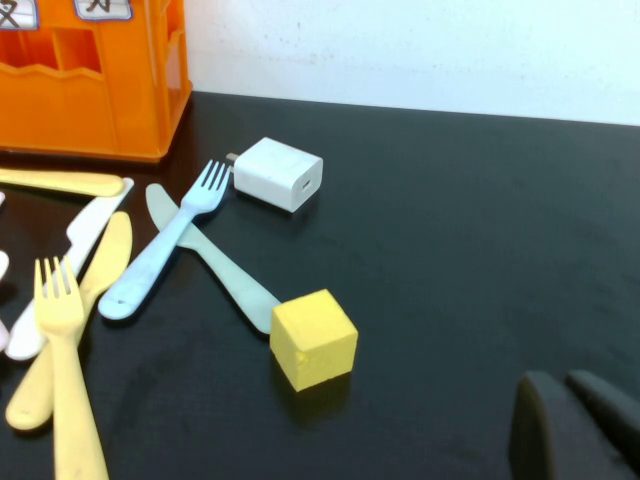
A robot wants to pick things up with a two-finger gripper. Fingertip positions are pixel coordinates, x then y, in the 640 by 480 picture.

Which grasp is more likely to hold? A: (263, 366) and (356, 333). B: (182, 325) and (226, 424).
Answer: A

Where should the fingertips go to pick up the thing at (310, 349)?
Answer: [[252, 343], [368, 356]]

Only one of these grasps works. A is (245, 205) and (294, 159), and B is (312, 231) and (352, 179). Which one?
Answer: A

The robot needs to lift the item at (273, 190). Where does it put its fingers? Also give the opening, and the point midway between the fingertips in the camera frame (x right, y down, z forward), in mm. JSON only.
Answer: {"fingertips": [[229, 194], [327, 174]], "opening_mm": 78, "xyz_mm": [-28, -52, 453]}

